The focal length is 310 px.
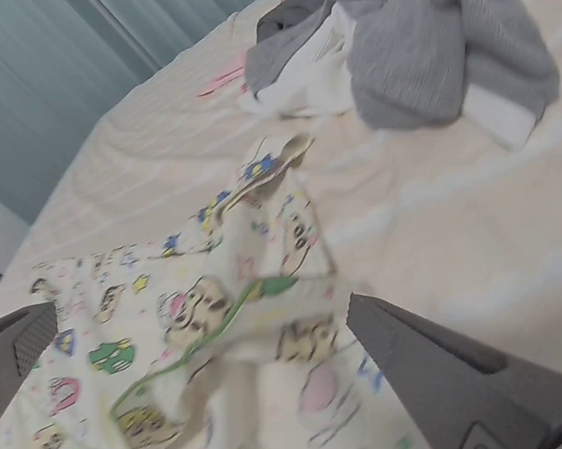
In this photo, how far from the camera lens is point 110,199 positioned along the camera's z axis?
51.7cm

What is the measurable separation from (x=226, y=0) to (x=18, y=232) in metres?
2.157

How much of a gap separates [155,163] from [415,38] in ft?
1.403

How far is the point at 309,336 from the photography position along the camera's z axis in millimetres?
192

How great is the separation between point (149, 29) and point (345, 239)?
1.400m

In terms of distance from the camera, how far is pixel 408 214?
0.211m

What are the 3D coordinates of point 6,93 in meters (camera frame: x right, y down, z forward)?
(-1.490, -0.664, 1.169)

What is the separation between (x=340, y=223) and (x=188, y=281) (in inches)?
5.73

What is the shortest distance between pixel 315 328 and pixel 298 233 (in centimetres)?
7.0

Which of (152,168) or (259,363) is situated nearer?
(259,363)

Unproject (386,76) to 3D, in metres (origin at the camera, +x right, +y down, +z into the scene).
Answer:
(0.083, -0.104, 0.217)

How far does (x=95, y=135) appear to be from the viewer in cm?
99.4

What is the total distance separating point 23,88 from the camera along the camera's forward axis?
1.175m

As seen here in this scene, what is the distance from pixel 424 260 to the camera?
0.625 feet

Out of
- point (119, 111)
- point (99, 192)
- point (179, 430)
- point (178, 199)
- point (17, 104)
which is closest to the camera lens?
point (179, 430)

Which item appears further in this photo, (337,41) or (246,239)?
(337,41)

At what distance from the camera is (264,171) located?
28.9 centimetres

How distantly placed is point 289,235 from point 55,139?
183.5 centimetres

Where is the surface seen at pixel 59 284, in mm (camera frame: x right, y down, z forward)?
(-333, 111, 411)

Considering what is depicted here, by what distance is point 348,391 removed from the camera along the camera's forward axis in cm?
16.9

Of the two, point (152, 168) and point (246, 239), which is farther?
point (152, 168)

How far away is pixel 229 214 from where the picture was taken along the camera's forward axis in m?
0.262

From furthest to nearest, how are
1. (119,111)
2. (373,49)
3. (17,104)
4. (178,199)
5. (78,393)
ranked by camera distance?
(17,104) > (119,111) > (178,199) > (78,393) > (373,49)
